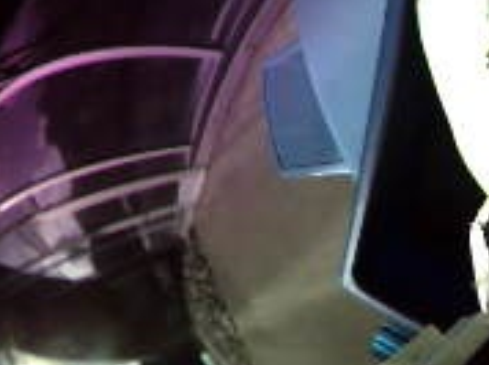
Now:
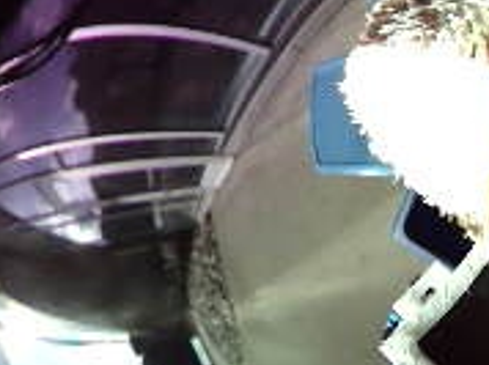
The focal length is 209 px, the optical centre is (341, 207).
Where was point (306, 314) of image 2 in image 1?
[303, 316]
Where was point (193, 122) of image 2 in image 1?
[161, 139]
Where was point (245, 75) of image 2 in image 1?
[203, 82]
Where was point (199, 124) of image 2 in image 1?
[167, 141]
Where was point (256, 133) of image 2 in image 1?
[223, 140]
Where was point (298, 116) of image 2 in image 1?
[260, 118]
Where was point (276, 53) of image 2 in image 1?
[230, 55]
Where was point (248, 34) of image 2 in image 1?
[201, 40]
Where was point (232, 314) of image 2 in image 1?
[233, 325]
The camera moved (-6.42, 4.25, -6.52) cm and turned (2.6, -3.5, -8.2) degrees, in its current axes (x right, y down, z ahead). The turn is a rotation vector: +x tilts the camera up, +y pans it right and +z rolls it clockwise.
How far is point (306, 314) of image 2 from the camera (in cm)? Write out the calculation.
Match in image 1: (303, 316)
Lens distortion: too large to triangulate
Depth ≈ 200.1 cm
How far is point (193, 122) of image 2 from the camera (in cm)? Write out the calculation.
Match in image 1: (161, 139)
Lens distortion: too large to triangulate
Depth ≈ 175.3 cm
